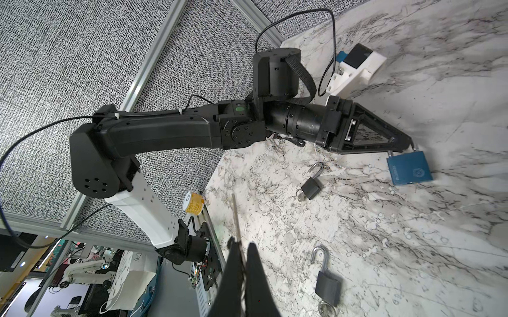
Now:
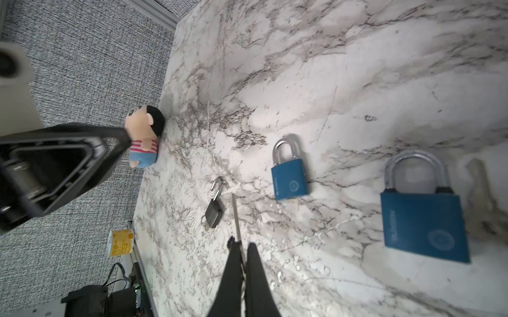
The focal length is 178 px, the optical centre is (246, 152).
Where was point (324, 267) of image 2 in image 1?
[441, 237]
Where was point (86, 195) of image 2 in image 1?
[179, 158]
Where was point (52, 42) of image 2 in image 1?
[196, 42]
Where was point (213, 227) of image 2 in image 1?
[309, 200]
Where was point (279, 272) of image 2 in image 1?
[384, 239]
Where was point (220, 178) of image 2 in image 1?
[321, 163]
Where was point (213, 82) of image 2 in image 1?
[321, 89]
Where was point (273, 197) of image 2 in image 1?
[385, 181]
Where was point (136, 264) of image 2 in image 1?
[205, 223]
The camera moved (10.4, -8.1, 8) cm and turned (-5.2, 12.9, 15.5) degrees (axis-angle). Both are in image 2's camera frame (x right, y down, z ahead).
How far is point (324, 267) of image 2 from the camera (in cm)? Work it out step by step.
In image 1: (441, 237)
Lens distortion: small, but non-square pixels can throw off triangulation
Depth ~ 15.5 cm
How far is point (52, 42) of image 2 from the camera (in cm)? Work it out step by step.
In image 1: (196, 42)
Lens distortion: small, but non-square pixels can throw off triangulation
Depth ~ 50.0 cm
